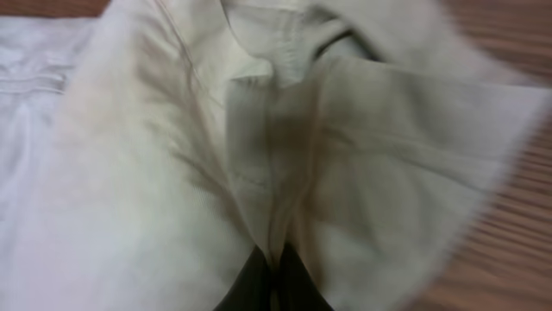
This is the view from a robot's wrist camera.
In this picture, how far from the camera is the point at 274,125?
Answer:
14.0 centimetres
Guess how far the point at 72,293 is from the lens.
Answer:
16.0 centimetres
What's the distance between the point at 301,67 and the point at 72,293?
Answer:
18.0 centimetres
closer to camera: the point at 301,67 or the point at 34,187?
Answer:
The point at 301,67
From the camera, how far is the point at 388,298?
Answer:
12.9 centimetres
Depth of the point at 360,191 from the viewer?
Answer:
13.2 centimetres
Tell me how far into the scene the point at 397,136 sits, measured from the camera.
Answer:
13.1 centimetres
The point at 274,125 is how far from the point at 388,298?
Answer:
9.7 centimetres
